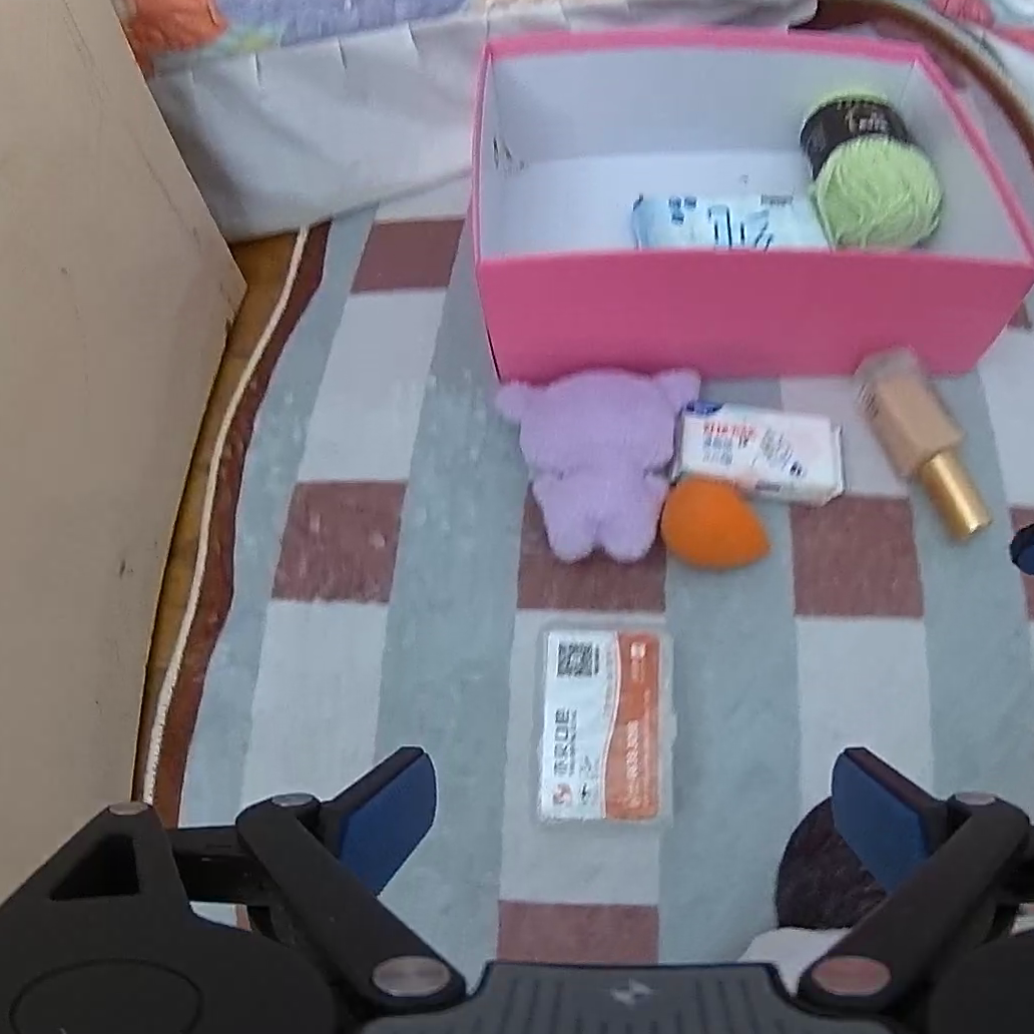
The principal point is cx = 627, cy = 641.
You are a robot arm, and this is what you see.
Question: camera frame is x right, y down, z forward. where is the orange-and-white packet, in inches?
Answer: (-0.4, 1.5, 12.3)

